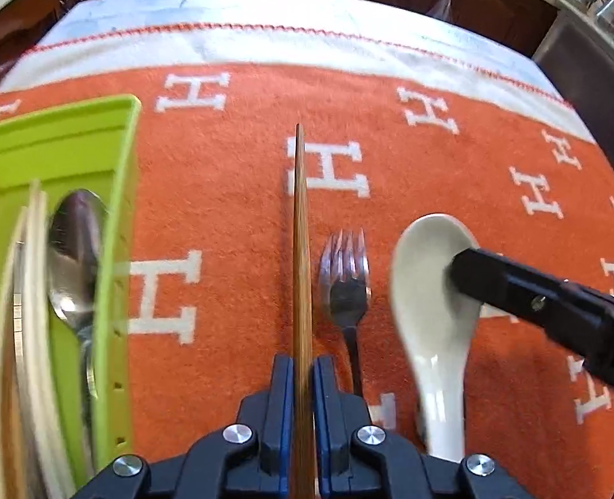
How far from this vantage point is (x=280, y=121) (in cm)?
21.4

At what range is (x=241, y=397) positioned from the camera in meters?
0.134

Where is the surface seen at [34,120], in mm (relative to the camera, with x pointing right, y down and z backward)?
(-139, -71, -133)

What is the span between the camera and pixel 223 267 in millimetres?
160

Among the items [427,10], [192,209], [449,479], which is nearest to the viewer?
[449,479]

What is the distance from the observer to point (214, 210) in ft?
0.572

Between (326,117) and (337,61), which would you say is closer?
(326,117)

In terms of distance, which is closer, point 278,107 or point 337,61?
point 278,107

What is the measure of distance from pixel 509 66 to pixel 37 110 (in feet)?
1.721

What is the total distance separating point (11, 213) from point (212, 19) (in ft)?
0.832

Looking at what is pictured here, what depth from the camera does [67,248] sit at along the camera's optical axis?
0.407ft

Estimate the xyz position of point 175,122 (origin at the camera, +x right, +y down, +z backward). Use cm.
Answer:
(-8.1, -8.1, -20.1)

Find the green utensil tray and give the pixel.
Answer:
[10, 147]

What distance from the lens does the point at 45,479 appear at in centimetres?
8.4

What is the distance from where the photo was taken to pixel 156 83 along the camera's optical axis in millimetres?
218

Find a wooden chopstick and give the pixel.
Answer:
[300, 256]

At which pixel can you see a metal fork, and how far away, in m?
(344, 279), 0.149 m

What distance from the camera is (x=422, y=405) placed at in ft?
0.393

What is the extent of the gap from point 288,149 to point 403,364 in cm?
13.5

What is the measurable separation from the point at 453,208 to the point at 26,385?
0.241 meters
